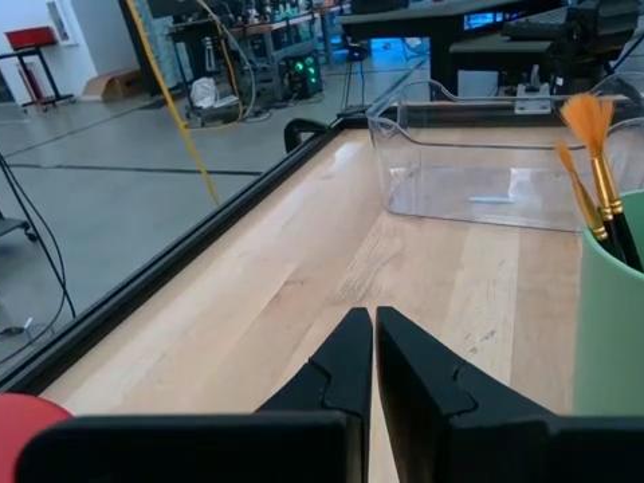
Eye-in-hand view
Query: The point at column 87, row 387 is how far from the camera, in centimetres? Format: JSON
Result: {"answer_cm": 30.8}
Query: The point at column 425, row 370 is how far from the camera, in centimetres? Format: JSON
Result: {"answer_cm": 7.0}
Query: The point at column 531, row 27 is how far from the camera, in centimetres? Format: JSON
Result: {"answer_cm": 96.4}
